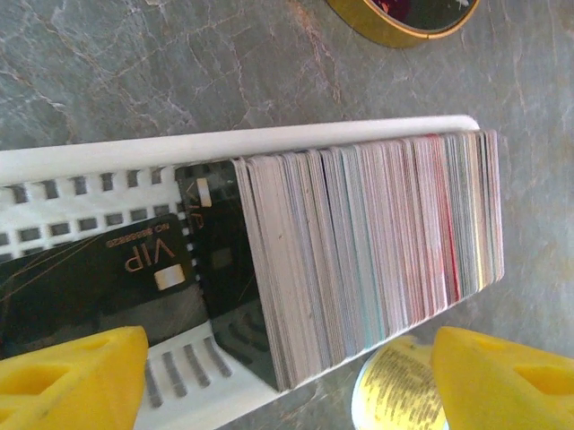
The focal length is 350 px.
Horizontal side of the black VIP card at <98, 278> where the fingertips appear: right
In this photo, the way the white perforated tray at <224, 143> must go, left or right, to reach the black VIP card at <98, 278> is left.
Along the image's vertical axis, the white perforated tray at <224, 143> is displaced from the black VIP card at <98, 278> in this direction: up.
